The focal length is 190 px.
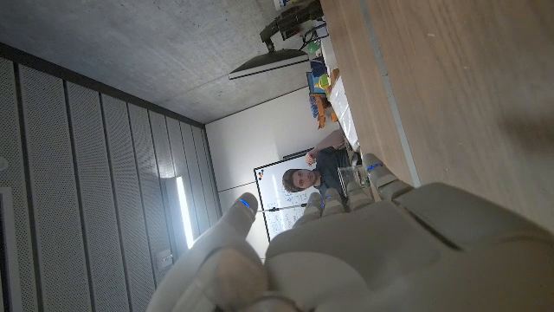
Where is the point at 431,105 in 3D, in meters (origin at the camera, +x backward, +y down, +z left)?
(-0.177, -0.051, -0.142)

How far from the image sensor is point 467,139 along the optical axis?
0.146 metres

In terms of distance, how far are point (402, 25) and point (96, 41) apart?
1.597 m

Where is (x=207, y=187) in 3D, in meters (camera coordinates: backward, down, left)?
(-2.408, 0.254, 0.887)

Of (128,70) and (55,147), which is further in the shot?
(128,70)

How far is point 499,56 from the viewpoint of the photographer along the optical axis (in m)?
0.108

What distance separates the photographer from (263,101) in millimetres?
2466

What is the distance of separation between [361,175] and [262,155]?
192.2cm

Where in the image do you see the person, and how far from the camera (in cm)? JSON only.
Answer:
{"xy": [322, 177], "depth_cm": 159.5}

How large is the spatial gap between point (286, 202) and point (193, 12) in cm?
164.9

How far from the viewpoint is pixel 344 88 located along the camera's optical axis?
51.6 centimetres

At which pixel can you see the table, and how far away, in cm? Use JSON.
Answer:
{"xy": [450, 79], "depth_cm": 14.7}

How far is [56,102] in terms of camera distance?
117.7cm

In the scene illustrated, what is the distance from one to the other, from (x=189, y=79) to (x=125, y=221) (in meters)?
1.144

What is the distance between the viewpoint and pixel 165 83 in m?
1.639

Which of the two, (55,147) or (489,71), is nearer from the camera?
(489,71)

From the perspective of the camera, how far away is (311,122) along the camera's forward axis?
91.48 inches

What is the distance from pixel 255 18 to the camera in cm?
123.8

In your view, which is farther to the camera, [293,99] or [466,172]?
[293,99]
